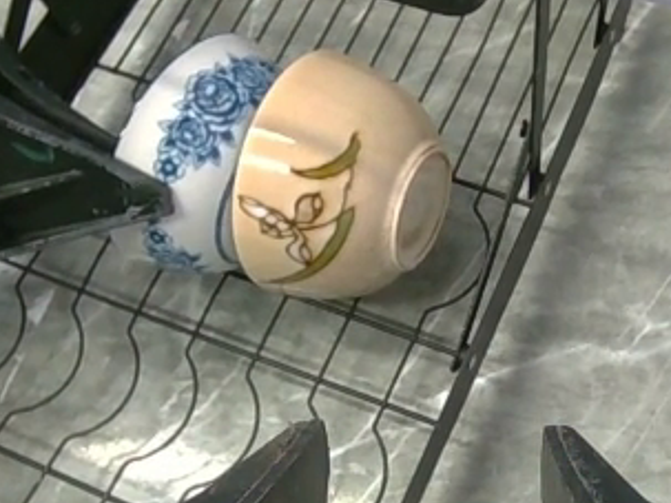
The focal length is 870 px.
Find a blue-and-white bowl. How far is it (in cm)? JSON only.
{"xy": [184, 136], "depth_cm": 36.7}
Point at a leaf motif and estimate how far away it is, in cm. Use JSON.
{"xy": [346, 158], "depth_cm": 36.3}
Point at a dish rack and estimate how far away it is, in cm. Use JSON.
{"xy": [52, 395], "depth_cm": 46.2}
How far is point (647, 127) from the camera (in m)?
0.49
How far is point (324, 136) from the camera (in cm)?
36.3
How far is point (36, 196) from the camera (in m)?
0.35
